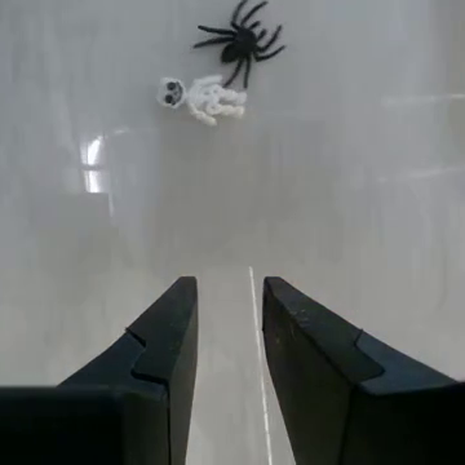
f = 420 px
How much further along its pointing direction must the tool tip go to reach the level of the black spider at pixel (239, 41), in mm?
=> about 87 millimetres
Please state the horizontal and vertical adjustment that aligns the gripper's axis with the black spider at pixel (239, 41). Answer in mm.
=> 5 millimetres right; 68 millimetres up
